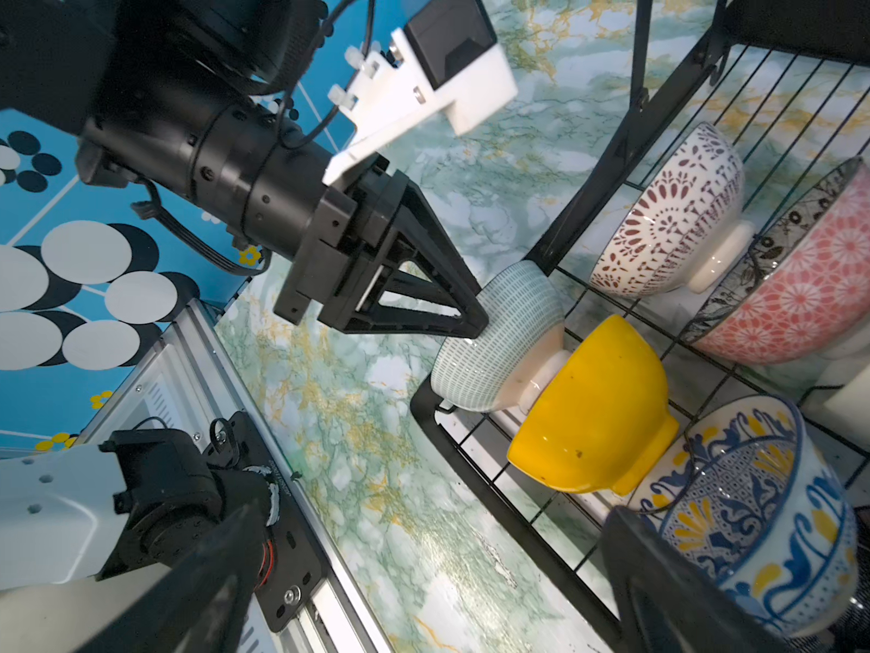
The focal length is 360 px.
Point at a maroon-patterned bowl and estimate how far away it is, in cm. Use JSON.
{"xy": [682, 215], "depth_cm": 20.2}
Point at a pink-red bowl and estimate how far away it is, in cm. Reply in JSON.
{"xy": [817, 265], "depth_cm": 16.6}
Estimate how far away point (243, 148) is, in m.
0.17
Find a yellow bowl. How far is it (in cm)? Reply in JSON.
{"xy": [598, 406], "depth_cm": 19.0}
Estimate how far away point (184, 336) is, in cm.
49.8
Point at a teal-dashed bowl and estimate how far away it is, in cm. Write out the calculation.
Position in the image: (501, 332)
Endpoints: (448, 401), (553, 285)
Span in pixels = √((553 - 448)² + (401 - 285)²) = 156 px
Physical span ≈ 9.6 cm
Depth = focal length · physical span / span in pixels = 360 · 9.6 / 156 = 22.2 cm
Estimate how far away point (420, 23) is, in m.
0.14
